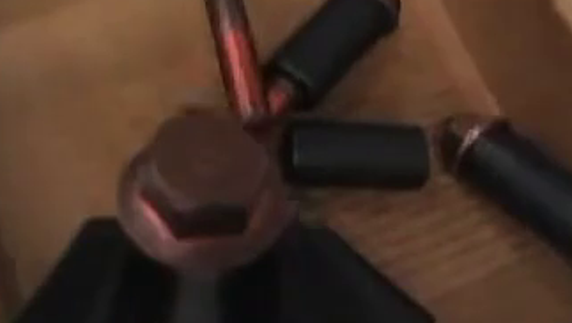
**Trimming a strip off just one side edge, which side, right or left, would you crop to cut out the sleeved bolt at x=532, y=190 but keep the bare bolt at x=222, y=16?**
Right.

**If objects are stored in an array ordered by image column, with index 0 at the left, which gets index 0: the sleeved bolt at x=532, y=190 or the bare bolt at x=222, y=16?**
The bare bolt.

